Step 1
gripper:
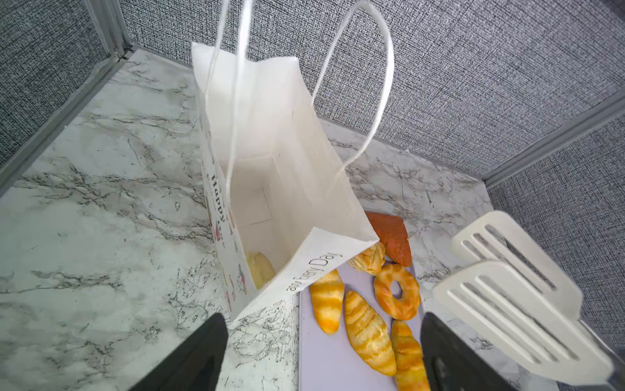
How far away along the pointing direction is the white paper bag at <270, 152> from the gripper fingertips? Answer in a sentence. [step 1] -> For the fingertips to be even with the white paper bag at <270, 152>, the arm must advance 31.0 centimetres.
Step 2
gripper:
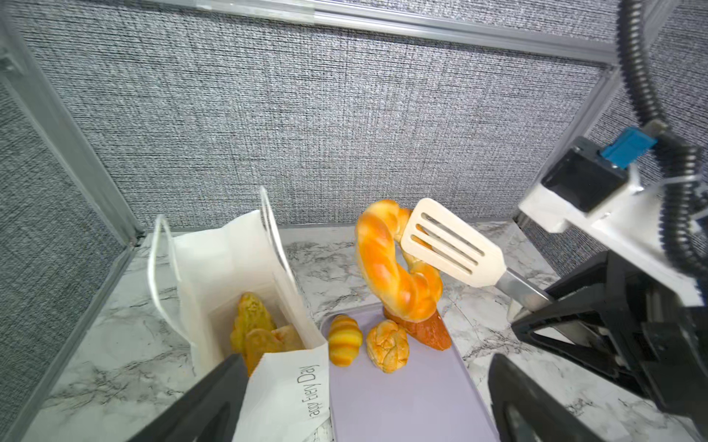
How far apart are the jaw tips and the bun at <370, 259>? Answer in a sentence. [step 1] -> The separation between the fingertips and the bun at <370, 259> measures 35.7 centimetres.
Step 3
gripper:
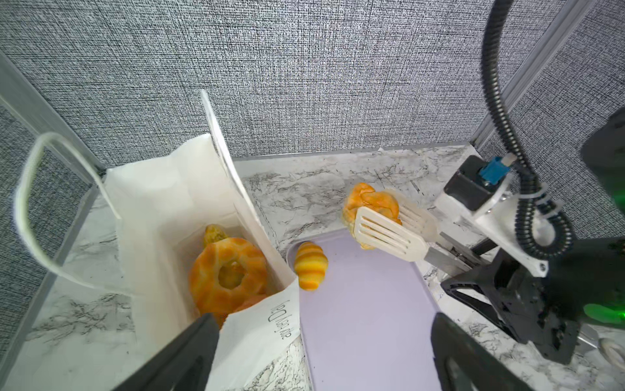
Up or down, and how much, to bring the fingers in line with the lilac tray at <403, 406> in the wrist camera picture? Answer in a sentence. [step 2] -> The up/down move of the end effector in its own frame that lines it up with the lilac tray at <403, 406> is 36.9 centimetres down.
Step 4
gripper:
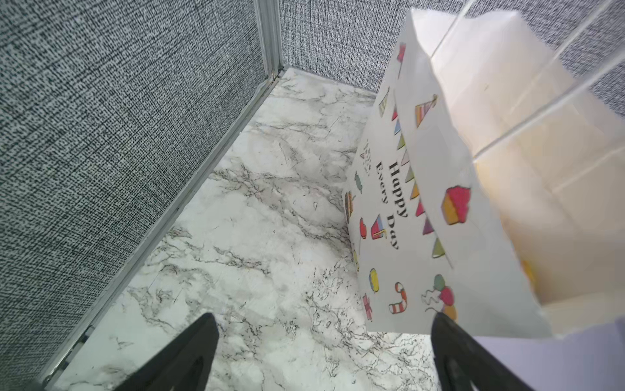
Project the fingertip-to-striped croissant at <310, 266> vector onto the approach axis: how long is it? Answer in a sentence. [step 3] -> The approach depth from the fingertips to the striped croissant at <310, 266> is about 25.8 centimetres.
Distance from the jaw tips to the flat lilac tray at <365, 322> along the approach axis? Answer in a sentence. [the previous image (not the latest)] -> The forward offset of the flat lilac tray at <365, 322> from the gripper's fingertips along the gripper's pointing direction is 20.6 centimetres.
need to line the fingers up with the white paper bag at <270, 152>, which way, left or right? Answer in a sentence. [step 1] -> The white paper bag at <270, 152> is positioned to the gripper's left.
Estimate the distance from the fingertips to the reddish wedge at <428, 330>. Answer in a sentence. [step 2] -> The reddish wedge at <428, 330> is located 44.8 centimetres from the end effector's fingertips.
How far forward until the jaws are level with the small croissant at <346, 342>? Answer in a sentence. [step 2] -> The small croissant at <346, 342> lies ahead of the gripper tips, along the gripper axis, by 26.0 centimetres.
